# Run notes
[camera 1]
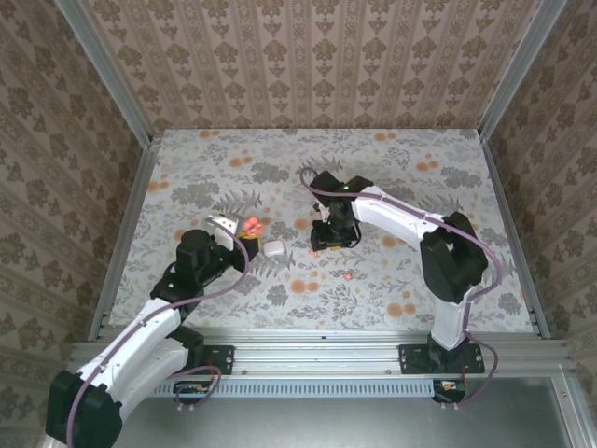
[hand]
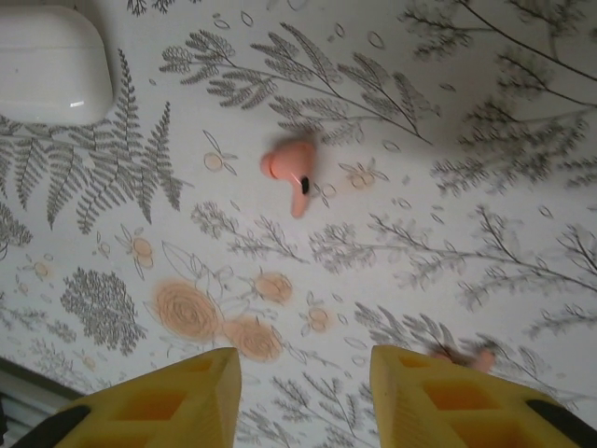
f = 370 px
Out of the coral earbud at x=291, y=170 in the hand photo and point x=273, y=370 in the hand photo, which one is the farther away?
point x=273, y=370 in the hand photo
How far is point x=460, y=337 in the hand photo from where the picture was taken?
163 millimeters
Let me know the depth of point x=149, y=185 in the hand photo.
173 millimeters
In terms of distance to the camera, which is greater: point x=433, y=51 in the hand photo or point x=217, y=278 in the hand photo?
point x=217, y=278 in the hand photo
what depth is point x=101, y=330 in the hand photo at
228 millimeters
